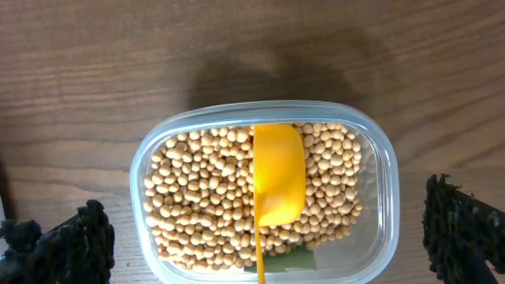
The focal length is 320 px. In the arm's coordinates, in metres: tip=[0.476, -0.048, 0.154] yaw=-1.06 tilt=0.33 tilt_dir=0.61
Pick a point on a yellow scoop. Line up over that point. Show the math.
Yellow scoop: at (277, 173)
Where the gripper would land: (262, 147)
Gap right in the picture ~ 0.010 m
Gap up in the picture ~ -0.016 m
Picture right, in the arm's axes = (cos(yaw), sin(yaw)) = (cos(-1.06), sin(-1.06)) = (0.489, -0.872)
Picture up, in the arm's axes = (-sin(yaw), cos(yaw)) = (0.872, 0.489)
Move = gap right * picture right + gap up * picture up = 0.010 * (0.489, -0.872) + (-0.016) * (0.872, 0.489) = (-0.009, -0.017) m
Goal = tip + move = (0.476, -0.048) + (-0.009, -0.017) = (0.467, -0.065) m
Distance to move = sqrt((-0.009)**2 + (-0.017)**2) = 0.019 m
Lined up to begin with (within 0.02 m)? 0.019 < 0.02, so yes
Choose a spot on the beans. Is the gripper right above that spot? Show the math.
Beans: at (201, 197)
Where the gripper would land: (262, 147)
Gap right in the picture ~ -0.039 m
Gap up in the picture ~ -0.033 m
Picture right, in the arm's axes = (cos(yaw), sin(yaw)) = (cos(-1.06), sin(-1.06)) = (0.489, -0.872)
Picture up, in the arm's axes = (-sin(yaw), cos(yaw)) = (0.872, 0.489)
Move = gap right * picture right + gap up * picture up = -0.039 * (0.489, -0.872) + (-0.033) * (0.872, 0.489) = (-0.048, 0.018) m
Goal = tip + move = (0.476, -0.048) + (-0.048, 0.018) = (0.428, -0.030) m
Distance to move = sqrt((-0.048)**2 + 0.018**2) = 0.051 m
Lined up (within 0.02 m)? 0.051 >= 0.02, so no
